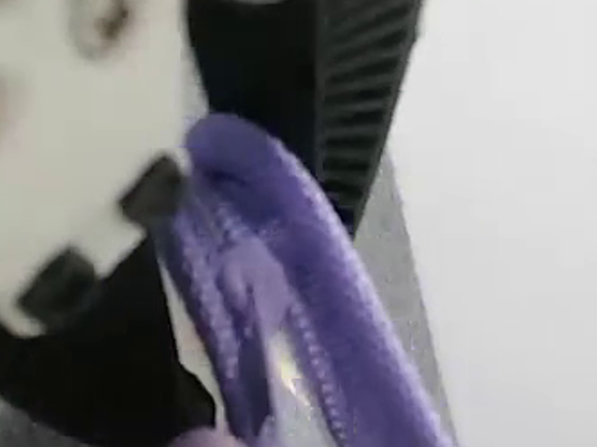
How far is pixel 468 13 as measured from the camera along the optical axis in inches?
19.71

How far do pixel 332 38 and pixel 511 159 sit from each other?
39.9 centimetres

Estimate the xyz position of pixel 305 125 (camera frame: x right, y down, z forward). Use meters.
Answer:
(0.001, -0.013, 0.112)

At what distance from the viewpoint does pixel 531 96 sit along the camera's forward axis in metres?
0.480

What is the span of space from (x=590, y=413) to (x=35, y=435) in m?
0.326

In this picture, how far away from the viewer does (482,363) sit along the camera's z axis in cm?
48.4

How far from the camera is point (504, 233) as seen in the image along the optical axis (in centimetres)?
48.3

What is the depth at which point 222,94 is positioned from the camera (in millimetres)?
118

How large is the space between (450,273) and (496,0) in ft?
0.530

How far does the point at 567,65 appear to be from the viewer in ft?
1.547

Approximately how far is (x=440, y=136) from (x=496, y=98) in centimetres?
3.9

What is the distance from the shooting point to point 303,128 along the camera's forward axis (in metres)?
0.113

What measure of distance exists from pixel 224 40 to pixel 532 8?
41.1cm

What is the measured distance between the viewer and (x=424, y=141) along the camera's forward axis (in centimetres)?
50.9

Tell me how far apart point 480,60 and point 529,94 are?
37 mm

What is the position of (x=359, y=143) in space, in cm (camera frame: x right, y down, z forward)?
(0.9, -1.1, 11.8)

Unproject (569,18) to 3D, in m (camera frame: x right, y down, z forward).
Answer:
(0.152, -0.114, 0.473)

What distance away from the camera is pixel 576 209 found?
0.464 metres
